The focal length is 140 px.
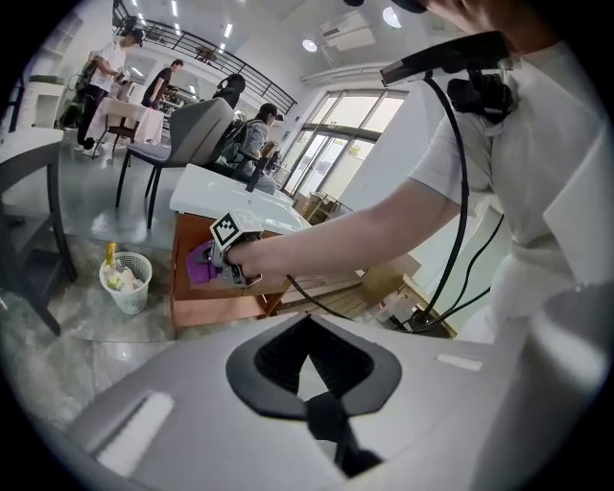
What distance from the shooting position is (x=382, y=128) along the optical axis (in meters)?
2.831

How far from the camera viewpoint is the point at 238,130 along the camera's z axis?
1009 millimetres

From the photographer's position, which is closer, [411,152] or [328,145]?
[411,152]

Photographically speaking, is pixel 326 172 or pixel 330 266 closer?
pixel 330 266

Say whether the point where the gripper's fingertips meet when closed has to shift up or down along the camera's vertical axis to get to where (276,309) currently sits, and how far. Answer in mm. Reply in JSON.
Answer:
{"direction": "down", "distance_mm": 453}

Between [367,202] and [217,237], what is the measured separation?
9.567ft

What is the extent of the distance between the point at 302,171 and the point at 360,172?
7.181 ft

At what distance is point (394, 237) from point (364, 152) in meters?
3.983

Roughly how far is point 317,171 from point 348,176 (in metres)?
1.133

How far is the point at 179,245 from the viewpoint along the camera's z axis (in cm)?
32.5

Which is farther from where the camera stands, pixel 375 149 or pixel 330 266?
pixel 375 149

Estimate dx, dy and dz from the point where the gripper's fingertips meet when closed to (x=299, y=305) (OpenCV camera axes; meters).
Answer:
(-0.066, 0.494, 1.110)

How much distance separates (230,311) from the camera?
0.792 m

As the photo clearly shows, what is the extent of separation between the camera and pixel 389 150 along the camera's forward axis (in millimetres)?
2446

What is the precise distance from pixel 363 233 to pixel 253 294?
636mm

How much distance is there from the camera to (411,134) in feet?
7.047

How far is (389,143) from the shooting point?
2459 millimetres

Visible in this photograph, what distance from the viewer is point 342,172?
3.505 m

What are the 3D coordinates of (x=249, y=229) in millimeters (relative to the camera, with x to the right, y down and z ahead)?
(-110, -27, 270)

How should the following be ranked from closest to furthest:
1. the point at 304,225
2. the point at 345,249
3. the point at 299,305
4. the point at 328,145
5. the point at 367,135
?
the point at 345,249
the point at 304,225
the point at 299,305
the point at 367,135
the point at 328,145

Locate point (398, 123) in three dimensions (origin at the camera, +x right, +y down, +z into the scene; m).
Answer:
(2.025, -2.652, 2.307)

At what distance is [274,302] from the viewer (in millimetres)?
892

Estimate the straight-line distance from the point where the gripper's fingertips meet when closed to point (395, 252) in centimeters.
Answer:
18.3

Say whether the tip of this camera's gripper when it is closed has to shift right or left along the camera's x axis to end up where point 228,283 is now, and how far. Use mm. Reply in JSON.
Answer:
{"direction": "left", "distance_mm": 173}

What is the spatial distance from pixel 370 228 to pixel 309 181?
4.415 metres

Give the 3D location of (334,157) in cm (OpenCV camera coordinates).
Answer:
(79.5, -245.0, 373.5)

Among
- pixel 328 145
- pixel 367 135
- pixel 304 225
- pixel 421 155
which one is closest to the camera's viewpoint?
pixel 304 225
